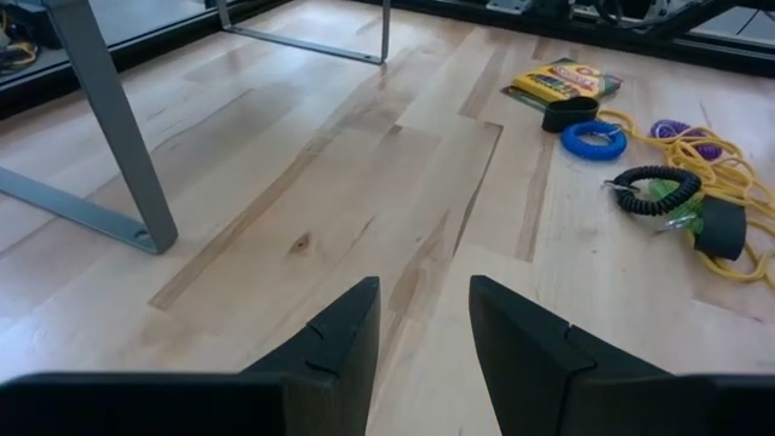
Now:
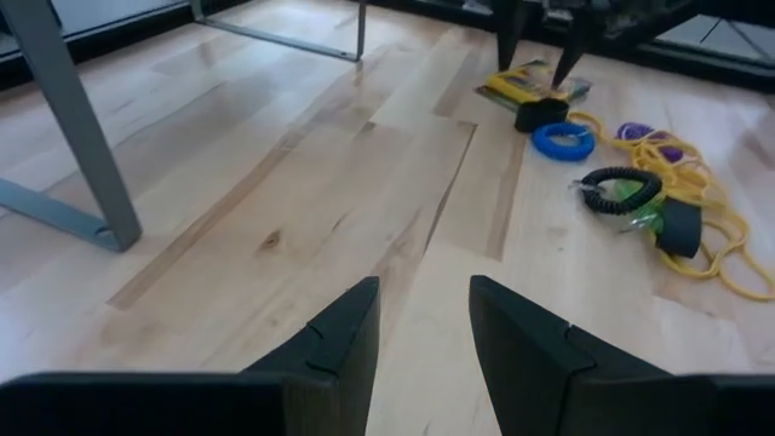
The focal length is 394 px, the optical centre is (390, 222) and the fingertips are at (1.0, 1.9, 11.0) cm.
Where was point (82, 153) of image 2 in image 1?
[123, 157]
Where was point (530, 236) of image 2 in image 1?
[562, 238]
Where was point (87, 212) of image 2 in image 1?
[127, 216]
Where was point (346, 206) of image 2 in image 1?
[374, 209]
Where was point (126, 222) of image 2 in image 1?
[163, 225]
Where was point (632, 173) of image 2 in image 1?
[668, 172]
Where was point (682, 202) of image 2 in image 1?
[723, 202]
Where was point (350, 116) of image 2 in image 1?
[376, 120]
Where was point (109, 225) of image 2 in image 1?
[147, 229]
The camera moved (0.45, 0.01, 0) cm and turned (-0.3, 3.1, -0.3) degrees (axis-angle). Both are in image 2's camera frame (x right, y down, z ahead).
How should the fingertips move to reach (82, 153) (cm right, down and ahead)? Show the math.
In image 1: (123, 157)
Lens distortion: small
With the camera's turn undone = (123, 157) rotated by (0.3, -3.1, 0.3) degrees = (91, 151)
Shift in x = 91 - 82 = 9 px, too small to triangulate
Estimated depth ~ 16.5 cm
Right of the camera ~ -13.1 cm
Down from the camera ~ -3.0 cm
From the fingertips = (right, down, depth) - fingertips = (-13.1, -3.0, 16.5) - (1.0, 1.9, 11.0) = (-14.1, -4.9, 5.5) cm
Would the fingertips close on that exact spot? no
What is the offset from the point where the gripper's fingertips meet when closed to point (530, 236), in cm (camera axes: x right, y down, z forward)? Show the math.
In image 1: (562, 238)
Lens distortion: small
With the camera's turn undone = (562, 238) rotated by (0.3, -3.1, 0.3) degrees = (537, 236)
Shift in x = 537 - 530 = 7 px, too small to triangulate
Estimated depth ~ 24.7 cm
Right of the camera = (x - centre x) * depth / focal length = (530 - 390) * 24.7 / 394 = 8.8 cm
Down from the camera = (y - centre y) * depth / focal length = (236 - 222) * 24.7 / 394 = 0.9 cm
From the fingertips = (right, down, depth) - fingertips = (8.8, 0.9, 24.7) - (1.0, 1.9, 11.0) = (7.8, -1.0, 13.7) cm
Would the fingertips close on that exact spot? no
